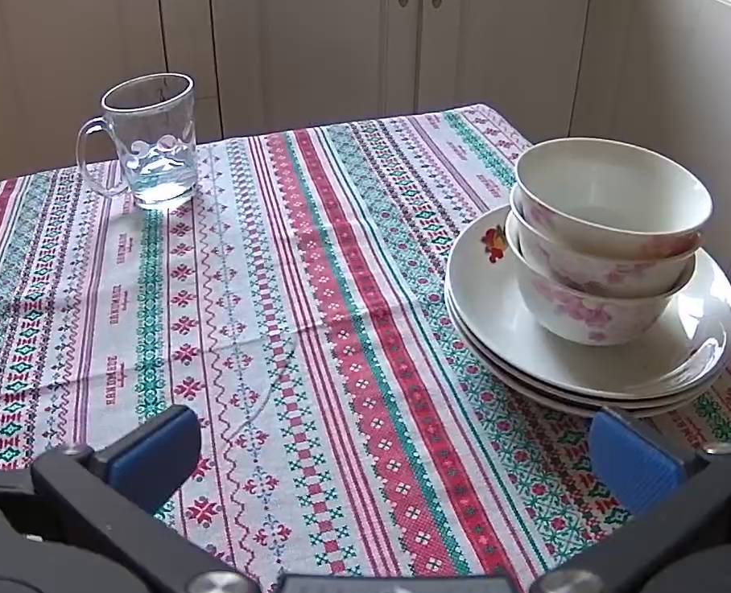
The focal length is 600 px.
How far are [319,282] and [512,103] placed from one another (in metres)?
0.923

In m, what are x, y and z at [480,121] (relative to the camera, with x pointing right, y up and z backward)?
(0.120, 0.184, -0.604)

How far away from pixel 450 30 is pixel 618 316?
91.3 cm

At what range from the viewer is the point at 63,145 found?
3.179 feet

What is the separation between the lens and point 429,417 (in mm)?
318

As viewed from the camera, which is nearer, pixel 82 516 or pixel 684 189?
pixel 82 516

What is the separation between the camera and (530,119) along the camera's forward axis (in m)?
1.215

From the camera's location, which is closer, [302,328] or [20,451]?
[20,451]

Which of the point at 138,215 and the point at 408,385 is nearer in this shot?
the point at 408,385

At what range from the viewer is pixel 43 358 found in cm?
35.3

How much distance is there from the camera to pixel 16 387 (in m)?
0.331

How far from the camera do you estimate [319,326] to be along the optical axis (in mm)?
374

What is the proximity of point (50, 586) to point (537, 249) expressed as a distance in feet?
0.890

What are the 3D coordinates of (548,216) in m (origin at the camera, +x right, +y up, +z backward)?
(0.086, 0.038, -0.271)

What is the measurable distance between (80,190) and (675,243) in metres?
0.495

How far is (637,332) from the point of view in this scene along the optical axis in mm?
303

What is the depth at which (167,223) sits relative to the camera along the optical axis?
0.467 m

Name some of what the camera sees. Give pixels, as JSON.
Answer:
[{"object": "glass mug", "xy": [149, 143]}]
